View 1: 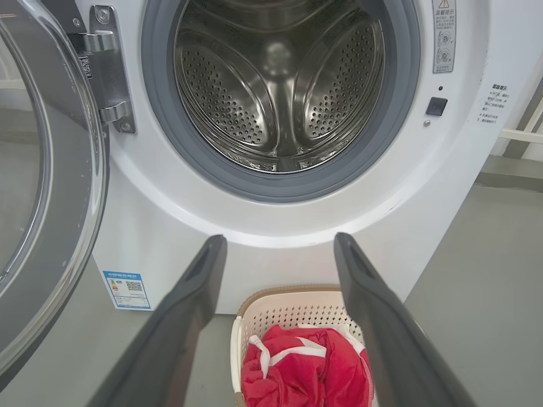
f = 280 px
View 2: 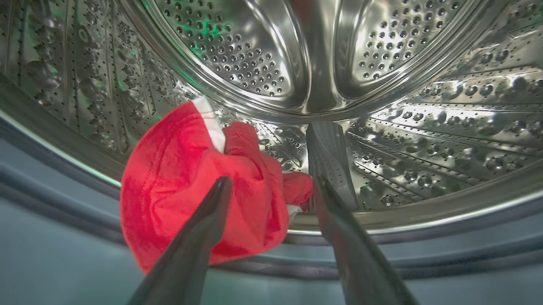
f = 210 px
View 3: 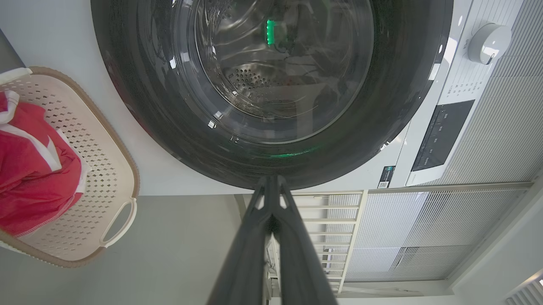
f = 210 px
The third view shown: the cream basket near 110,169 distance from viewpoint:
17.5 inches
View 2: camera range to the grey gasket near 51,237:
4.3 inches
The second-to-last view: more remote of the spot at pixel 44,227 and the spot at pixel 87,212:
The spot at pixel 87,212
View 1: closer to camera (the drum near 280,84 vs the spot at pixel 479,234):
The drum near 280,84
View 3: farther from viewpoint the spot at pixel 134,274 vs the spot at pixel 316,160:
The spot at pixel 134,274
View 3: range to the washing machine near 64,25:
12.2 inches
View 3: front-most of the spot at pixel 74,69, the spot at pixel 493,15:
The spot at pixel 493,15
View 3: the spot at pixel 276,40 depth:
13.4 inches
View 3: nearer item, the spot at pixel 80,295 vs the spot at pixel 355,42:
The spot at pixel 355,42
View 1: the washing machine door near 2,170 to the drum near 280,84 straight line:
20.2 inches
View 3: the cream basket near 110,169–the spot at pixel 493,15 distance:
29.2 inches
